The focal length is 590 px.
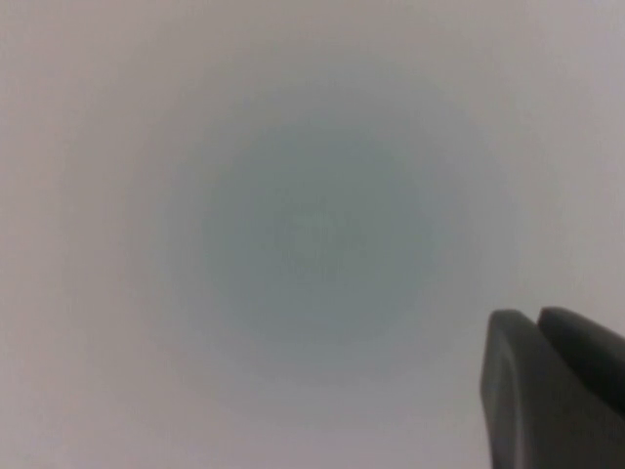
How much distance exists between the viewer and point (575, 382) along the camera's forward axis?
8.7 cm

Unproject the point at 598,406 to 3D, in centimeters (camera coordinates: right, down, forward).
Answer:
(3.9, 2.2, 8.0)

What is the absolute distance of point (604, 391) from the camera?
0.084 meters

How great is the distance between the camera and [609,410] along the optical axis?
79mm

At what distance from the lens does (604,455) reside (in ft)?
0.222

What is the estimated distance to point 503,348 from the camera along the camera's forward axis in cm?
9.9

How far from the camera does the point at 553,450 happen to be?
69mm

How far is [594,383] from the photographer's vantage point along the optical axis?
0.286 ft

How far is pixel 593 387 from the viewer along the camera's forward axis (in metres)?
0.086

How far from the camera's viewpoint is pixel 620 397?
0.082 m
